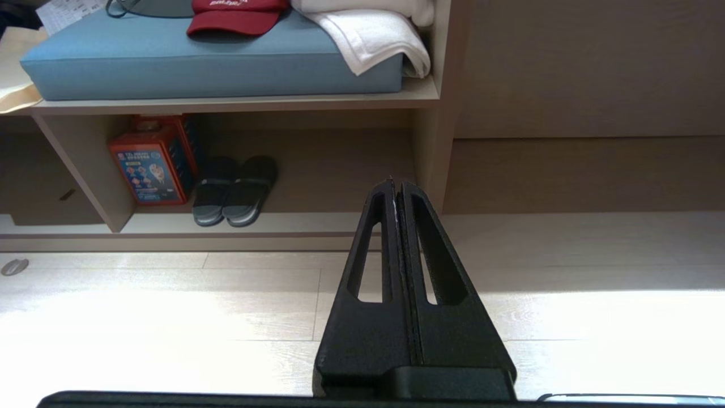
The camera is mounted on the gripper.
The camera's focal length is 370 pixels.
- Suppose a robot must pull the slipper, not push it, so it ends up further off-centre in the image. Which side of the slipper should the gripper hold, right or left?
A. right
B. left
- B. left
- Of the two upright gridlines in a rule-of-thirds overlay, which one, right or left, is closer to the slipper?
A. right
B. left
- B. left
